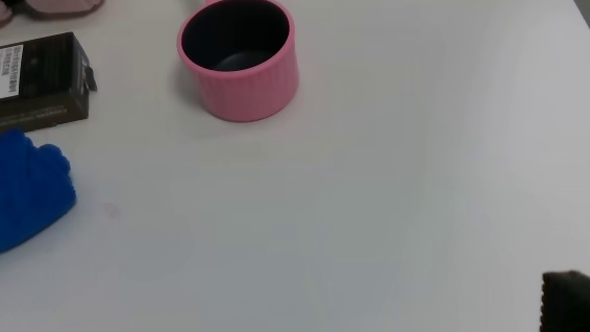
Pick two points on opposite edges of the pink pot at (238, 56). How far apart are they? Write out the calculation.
Real span: about 8.1 cm
Edges: (178, 34), (294, 34)
Apparent span = 294 - 178 = 116 px
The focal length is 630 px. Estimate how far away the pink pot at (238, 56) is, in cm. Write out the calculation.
Distance from the camera = focal length * real span / apparent span = 630 * 8.1 / 116 = 44.0 cm
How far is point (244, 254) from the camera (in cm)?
38.1
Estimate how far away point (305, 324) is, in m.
0.349
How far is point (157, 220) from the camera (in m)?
0.401
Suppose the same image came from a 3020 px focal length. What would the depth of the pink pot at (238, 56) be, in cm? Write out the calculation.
Distance from the camera = focal length * real span / apparent span = 3020 * 8.1 / 116 = 210.9 cm
